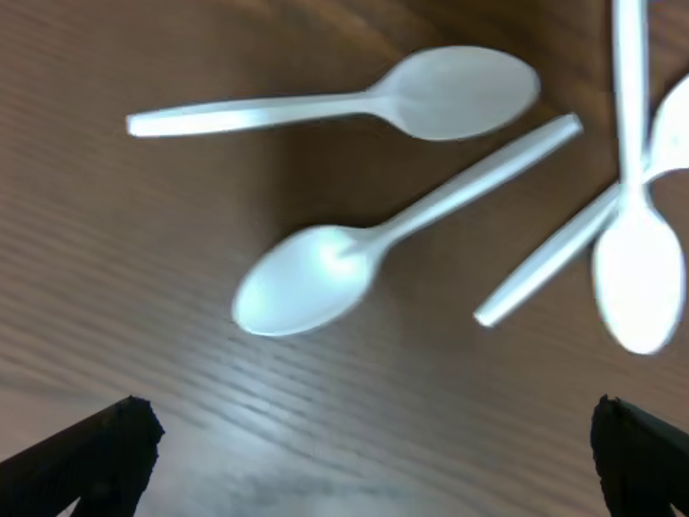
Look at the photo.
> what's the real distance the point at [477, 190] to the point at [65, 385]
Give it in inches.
7.9 in
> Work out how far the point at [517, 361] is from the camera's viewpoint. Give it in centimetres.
20.8 cm
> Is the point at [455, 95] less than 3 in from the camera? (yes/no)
No
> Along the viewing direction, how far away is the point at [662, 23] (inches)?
7.8 in
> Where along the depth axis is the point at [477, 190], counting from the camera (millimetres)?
202 mm
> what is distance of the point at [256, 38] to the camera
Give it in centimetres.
19.9 cm
